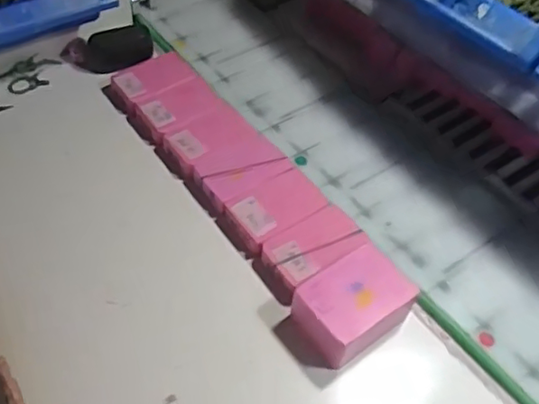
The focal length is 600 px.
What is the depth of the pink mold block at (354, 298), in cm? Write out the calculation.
Endpoints: (308, 339), (399, 270)
Real size ~ 7.6 cm
Apparent size = sqrt((399 - 308)**2 + (339 - 270)**2) = 114 px
Distance = focal length * real size / apparent size = 600 * 7.6 / 114 = 40.0 cm
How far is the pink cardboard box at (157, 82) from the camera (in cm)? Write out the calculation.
Endpoints: (118, 100), (188, 64)
Real size ~ 7.3 cm
Apparent size = sqrt((188 - 118)**2 + (100 - 64)**2) = 79 px
Distance = focal length * real size / apparent size = 600 * 7.3 / 79 = 55.4 cm
